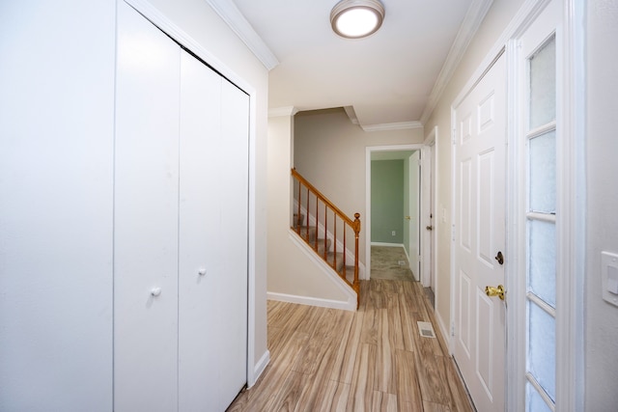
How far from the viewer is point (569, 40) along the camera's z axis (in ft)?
2.28

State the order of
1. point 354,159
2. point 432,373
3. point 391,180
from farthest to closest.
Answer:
point 391,180, point 354,159, point 432,373

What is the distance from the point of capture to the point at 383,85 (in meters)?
2.35

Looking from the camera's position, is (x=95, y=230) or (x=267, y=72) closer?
(x=95, y=230)

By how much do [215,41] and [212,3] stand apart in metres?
0.17

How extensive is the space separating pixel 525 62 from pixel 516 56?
2.7 inches

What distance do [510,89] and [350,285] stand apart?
7.65 feet

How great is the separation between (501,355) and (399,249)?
5.12 metres

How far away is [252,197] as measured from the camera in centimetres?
166

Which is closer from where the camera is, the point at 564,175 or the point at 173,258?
the point at 564,175

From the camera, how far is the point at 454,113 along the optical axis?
6.32 ft

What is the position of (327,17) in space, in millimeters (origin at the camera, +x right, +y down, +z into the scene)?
(114, -1135, 1453)

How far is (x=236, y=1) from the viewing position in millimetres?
1342

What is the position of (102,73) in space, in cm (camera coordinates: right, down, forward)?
(-66, -42, 77)

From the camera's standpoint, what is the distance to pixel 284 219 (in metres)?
2.96

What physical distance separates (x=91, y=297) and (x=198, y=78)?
1.02 m

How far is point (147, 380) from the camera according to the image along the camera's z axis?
957 mm

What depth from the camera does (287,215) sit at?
2.95 metres

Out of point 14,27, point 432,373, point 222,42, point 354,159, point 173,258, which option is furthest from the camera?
point 354,159

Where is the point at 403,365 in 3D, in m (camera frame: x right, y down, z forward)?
(0.73, 1.23, 1.86)

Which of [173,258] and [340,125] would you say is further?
[340,125]

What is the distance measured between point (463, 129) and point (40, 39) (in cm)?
211

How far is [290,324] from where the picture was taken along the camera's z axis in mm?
2492
